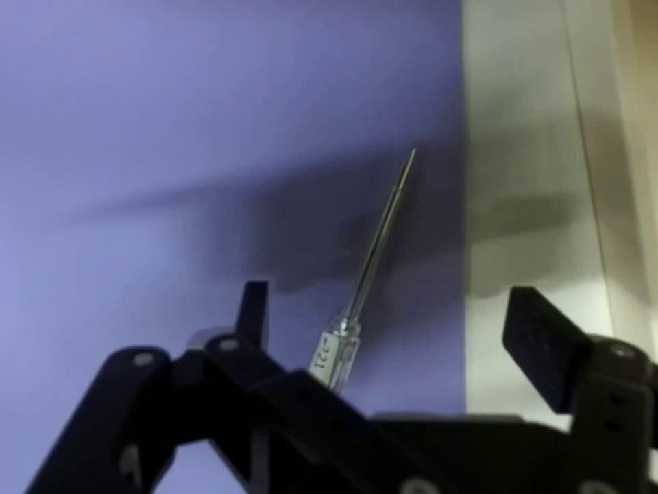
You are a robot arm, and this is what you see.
### What distance is the screwdriver at [373, 257] from the camera at? Measure in cm.
I'd estimate 18.8 cm.

### The screwdriver at [373, 257] from the spot at [75, 372], distance? Measure in cm.
12.0 cm or so.

### depth from camera for the spot at [595, 352]
Measure in cm.
Approximately 12.2 cm.

